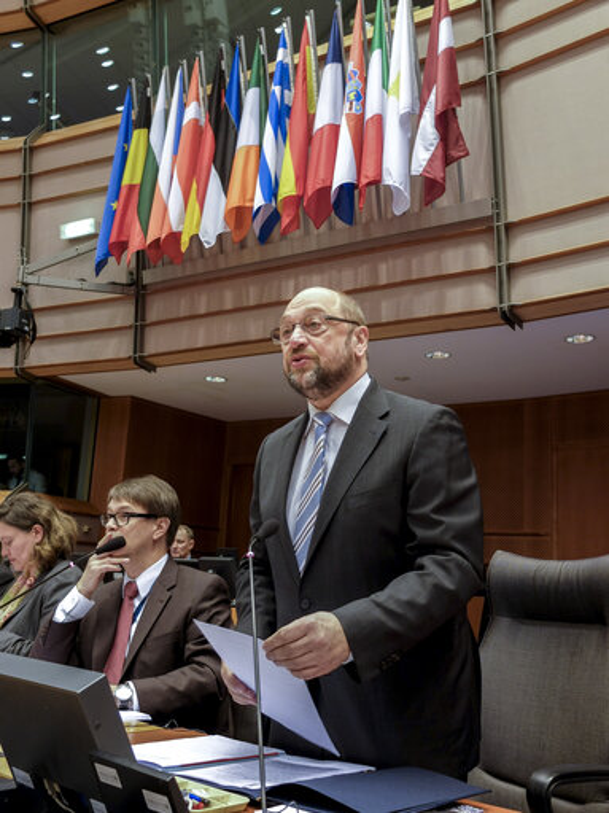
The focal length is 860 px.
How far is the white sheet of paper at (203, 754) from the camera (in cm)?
151.5
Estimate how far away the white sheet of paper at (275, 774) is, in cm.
135.0
